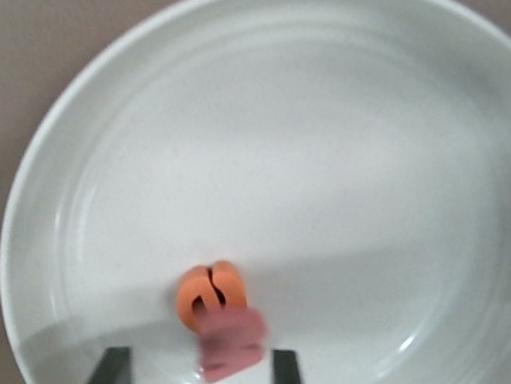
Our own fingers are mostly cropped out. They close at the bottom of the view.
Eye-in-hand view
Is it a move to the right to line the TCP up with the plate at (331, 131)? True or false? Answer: true
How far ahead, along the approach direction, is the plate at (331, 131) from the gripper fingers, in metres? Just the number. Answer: 0.030
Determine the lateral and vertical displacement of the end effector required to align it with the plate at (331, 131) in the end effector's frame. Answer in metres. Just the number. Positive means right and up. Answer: 0.042, 0.074
